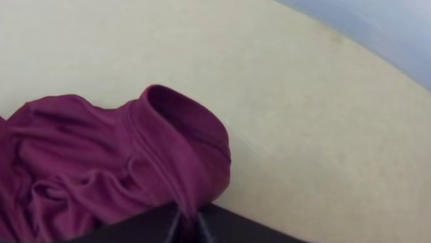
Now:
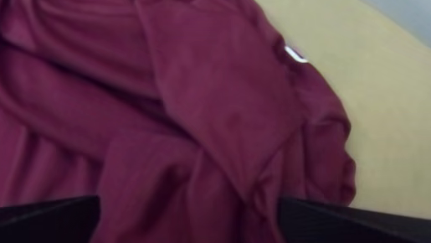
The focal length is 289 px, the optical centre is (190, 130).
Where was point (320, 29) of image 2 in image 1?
[352, 87]
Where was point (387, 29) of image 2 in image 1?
[404, 85]
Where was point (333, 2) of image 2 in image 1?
[362, 63]
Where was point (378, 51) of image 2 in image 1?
[396, 104]
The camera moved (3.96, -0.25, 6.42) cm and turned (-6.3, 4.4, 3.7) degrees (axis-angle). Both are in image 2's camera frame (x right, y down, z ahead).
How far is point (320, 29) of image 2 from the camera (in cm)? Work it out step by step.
Same point in image 1: (352, 87)
Lens distortion: too large to triangulate
Depth ≈ 21.6 cm
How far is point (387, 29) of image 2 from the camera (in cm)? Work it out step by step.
Same point in image 1: (404, 85)
Lens distortion: too large to triangulate
Depth ≈ 22.2 cm
